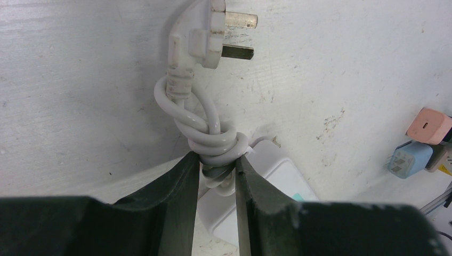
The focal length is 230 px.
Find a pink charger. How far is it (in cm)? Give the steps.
Position in the image: (430, 126)
Edge pixels: (415, 117), (444, 136)
Size in pixels = √((444 - 415)² + (136 - 117)²) = 35 px
Physical size ≈ 4.3 cm
Depth = focal length · physical size / size in pixels = 230 · 4.3 / 35 = 28.3 cm
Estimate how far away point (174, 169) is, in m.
0.110
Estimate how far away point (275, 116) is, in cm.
18.0
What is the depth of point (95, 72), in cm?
11.0
